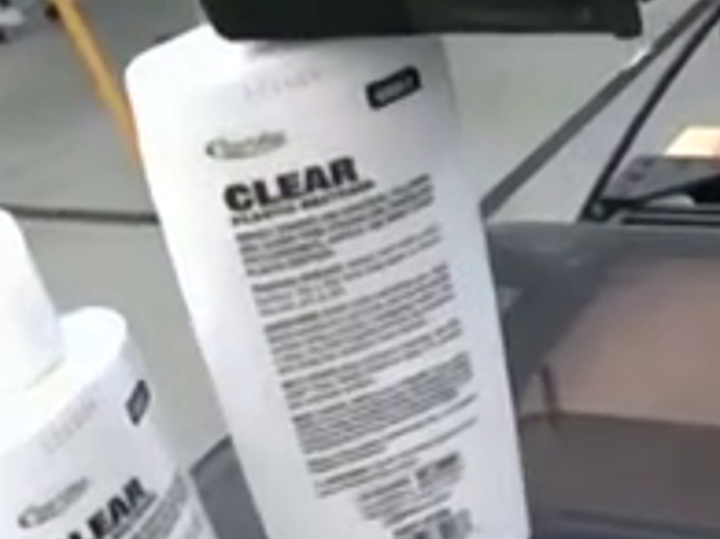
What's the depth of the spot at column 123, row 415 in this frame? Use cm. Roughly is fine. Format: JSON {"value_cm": 25}
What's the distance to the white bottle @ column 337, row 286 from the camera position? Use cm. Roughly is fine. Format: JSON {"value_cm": 28}
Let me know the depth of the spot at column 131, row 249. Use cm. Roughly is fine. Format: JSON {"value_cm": 312}
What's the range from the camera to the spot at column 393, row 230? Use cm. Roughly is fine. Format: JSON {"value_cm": 28}
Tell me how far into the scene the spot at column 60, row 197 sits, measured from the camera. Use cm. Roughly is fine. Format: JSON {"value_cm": 349}
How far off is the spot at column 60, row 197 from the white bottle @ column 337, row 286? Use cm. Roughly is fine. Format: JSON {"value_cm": 331}
